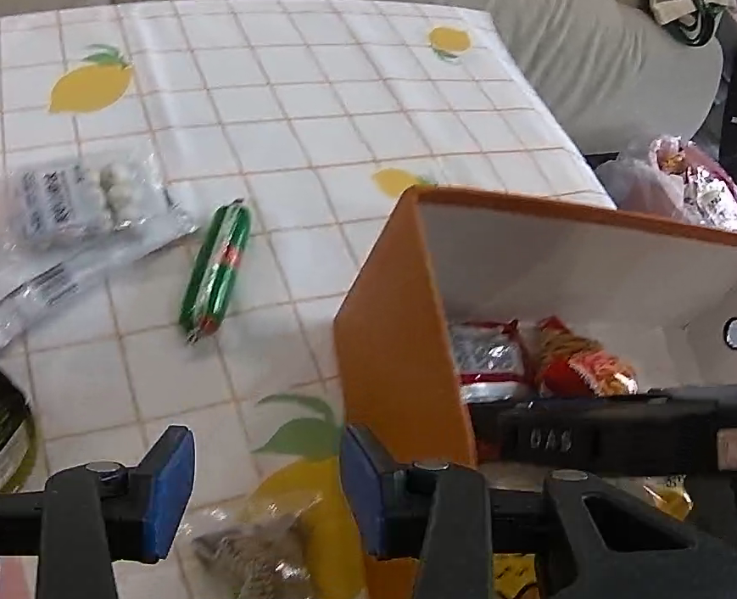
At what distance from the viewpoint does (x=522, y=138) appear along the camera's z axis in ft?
1.695

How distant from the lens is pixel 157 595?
0.249m

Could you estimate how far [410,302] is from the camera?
0.260 meters

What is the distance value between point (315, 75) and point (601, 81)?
55.6 centimetres

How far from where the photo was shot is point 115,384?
0.967 ft

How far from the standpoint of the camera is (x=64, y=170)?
1.044ft

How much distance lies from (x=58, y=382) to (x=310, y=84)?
0.296 m

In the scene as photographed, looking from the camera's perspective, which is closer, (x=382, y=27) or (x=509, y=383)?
(x=509, y=383)

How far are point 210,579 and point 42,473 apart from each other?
3.63 inches

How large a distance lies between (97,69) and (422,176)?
24.9 cm

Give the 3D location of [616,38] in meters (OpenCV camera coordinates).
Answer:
(0.375, -0.373, 0.822)

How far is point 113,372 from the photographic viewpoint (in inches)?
11.72

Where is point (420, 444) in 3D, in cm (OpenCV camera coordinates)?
(2.1, 5.6, 24.1)

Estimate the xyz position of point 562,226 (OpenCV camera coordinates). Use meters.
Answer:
(0.099, -0.036, 0.309)

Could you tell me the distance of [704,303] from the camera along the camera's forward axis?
16.67 inches

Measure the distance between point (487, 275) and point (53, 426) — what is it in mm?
235

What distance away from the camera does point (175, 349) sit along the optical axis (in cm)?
31.6

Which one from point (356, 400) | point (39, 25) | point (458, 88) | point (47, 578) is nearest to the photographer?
point (47, 578)

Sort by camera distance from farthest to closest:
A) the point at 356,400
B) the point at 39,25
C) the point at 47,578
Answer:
the point at 39,25
the point at 356,400
the point at 47,578

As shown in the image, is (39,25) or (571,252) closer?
(571,252)

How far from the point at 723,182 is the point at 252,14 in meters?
0.829

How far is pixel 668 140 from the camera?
0.963m

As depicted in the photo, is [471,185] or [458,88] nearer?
[471,185]
